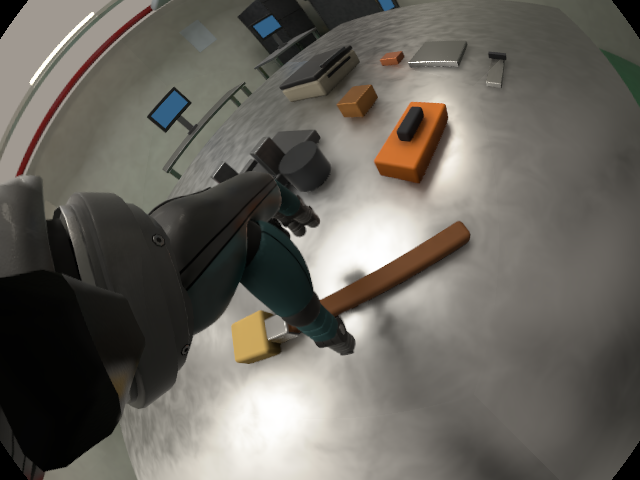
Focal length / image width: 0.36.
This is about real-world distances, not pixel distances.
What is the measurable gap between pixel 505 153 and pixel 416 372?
0.887ft

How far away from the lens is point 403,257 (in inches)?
8.21

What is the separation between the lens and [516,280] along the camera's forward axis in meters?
0.151

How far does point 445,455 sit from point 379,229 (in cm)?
24.8

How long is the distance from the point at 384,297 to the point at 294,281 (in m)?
0.147

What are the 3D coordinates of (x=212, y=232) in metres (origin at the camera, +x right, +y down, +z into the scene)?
(-0.034, -0.002, 0.066)

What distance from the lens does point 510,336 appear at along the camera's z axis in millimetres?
134

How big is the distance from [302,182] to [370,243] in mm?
148

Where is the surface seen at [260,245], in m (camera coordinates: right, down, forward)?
(-0.023, 0.002, 0.087)

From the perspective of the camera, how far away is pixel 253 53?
3.711 meters

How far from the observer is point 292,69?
870 mm

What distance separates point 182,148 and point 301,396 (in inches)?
110.12

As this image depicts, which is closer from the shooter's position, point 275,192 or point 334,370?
point 275,192

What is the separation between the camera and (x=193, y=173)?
81.4 cm

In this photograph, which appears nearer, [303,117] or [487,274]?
[487,274]

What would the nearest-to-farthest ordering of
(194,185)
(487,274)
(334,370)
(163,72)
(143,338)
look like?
(143,338) → (487,274) → (334,370) → (194,185) → (163,72)

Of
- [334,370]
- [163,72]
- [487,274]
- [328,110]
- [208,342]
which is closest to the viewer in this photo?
[487,274]

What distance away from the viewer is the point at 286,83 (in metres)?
0.530

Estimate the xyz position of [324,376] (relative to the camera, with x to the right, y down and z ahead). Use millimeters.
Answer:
(5, 142, 207)

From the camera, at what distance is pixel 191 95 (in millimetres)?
3307

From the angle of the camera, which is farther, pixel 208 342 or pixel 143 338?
pixel 208 342

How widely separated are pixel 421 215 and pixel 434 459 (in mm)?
250

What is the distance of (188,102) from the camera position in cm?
220.3
